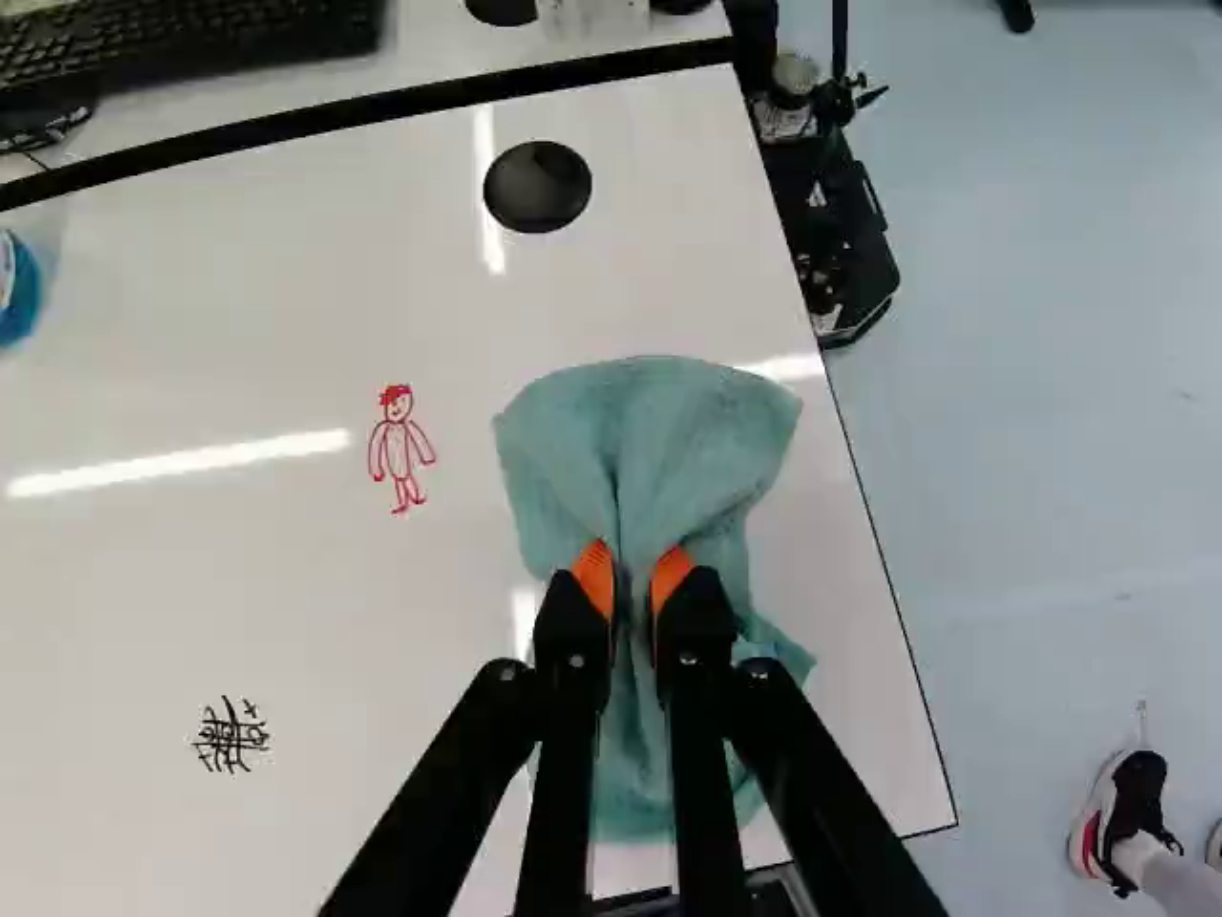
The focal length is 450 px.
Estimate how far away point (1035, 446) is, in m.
1.110
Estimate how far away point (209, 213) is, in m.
0.374
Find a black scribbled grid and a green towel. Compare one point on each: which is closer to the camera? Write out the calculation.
Black scribbled grid: at (233, 734), depth ≈ 28.5 cm
Green towel: at (652, 430), depth ≈ 18.0 cm
Compare the depths: 18.0 < 28.5
Closer to the camera: green towel
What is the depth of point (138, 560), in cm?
31.1
